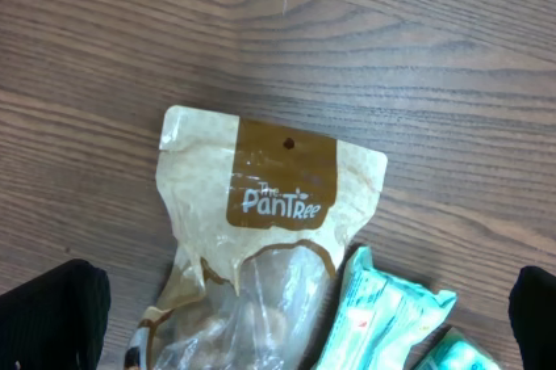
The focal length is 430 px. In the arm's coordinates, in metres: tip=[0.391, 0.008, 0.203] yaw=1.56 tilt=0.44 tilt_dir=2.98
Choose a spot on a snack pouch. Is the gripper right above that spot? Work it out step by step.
Snack pouch: at (270, 186)
Spot straight below the gripper: (283, 186)
Offset right in the picture ~ -0.008 m
Offset up in the picture ~ 0.000 m
Picture right, in the arm's axes = (cos(yaw), sin(yaw)) = (cos(1.56), sin(1.56)) = (0.011, 1.000)
Picture up, in the arm's axes = (-sin(yaw), cos(yaw)) = (-1.000, 0.011)
Move = offset right * picture right + offset up * picture up = -0.008 * (0.011, 1.000) + 0.000 * (-1.000, 0.011) = (0.000, -0.008) m
Target = tip + move = (0.391, 0.008) + (0.000, -0.008) = (0.391, 0.000) m
Distance to move = sqrt(0.000**2 + (-0.008)**2) = 0.008 m
Lined up (within 0.02 m)? 0.008 < 0.02, so yes
